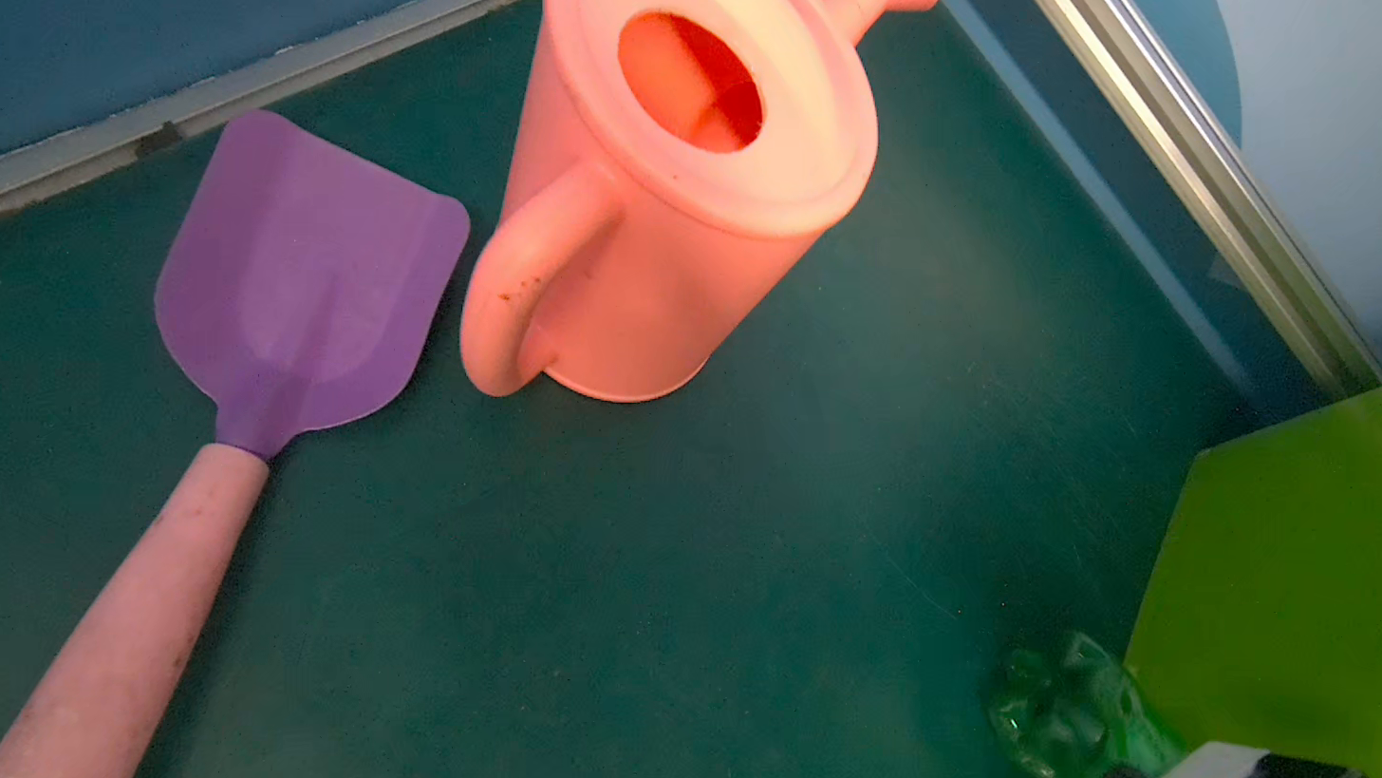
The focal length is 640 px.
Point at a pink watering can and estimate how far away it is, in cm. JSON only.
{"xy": [746, 45], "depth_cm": 17.0}
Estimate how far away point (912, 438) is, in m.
0.32
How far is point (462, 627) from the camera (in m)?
0.21
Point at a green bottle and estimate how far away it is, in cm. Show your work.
Position in the image: (1075, 722)
Edge pixels: (1023, 769), (1133, 678)
Span in the image = √((1133 - 1023)² + (769 - 678)²) = 143 px
Real span ≈ 6.0 cm
Distance = focal length × real span / span in the image = 640 × 6.0 / 143 = 26.9 cm
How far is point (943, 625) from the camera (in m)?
0.30
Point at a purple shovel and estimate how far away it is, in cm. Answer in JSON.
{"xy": [316, 251], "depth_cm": 20.3}
